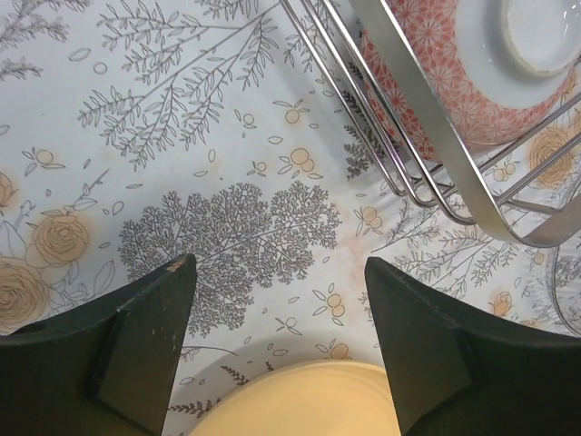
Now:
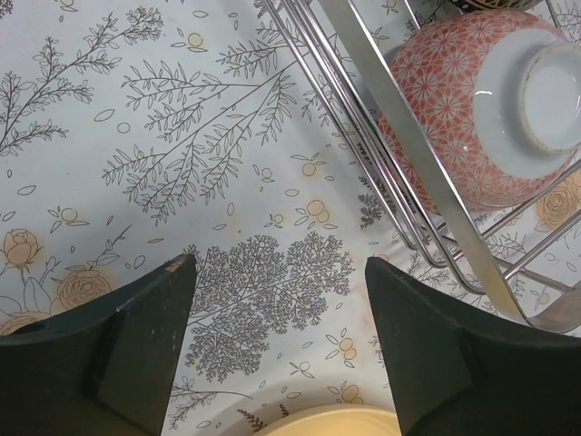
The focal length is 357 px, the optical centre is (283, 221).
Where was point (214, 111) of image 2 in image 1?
[194, 53]
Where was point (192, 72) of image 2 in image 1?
[169, 12]
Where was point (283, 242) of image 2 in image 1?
[267, 191]
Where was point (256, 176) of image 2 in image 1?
[238, 122]
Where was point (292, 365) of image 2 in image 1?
[278, 321]
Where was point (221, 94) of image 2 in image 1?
[200, 36]
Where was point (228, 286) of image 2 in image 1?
[210, 236]
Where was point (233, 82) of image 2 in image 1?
[213, 24]
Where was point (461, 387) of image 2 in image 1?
on the gripper
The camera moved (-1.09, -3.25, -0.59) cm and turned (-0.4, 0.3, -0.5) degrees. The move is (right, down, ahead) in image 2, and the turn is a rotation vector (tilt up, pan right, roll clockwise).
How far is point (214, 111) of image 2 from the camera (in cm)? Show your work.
In image 1: (194, 53)
Lens distortion: small
Corrected for the turn = (194, 53) rotated by (0.4, -0.3, 0.5) degrees = (193, 49)
Disparity in y = 49 − 111 = -62 px
Pixels from centre = 49 − 221 = -172 px
Depth = (focal length × move down − pixels from centre × move ahead) / disparity = (357 × (-3.25) − (-172) × (-0.59)) / (-62) = (-1160.25 − 101.48) / (-62) = -1261.73 / (-62) = 20.4 cm
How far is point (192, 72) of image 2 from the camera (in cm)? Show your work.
In image 1: (169, 12)
Lens distortion: small
Corrected for the turn = (169, 12) rotated by (0.4, -0.3, 0.5) degrees = (168, 7)
Disparity in y = 7 − 72 = -65 px
Pixels from centre = 7 − 221 = -214 px
Depth = (focal length × move down − pixels from centre × move ahead) / disparity = (357 × (-3.25) − (-214) × (-0.59)) / (-65) = (-1160.25 − 126.26) / (-65) = -1286.51 / (-65) = 19.8 cm
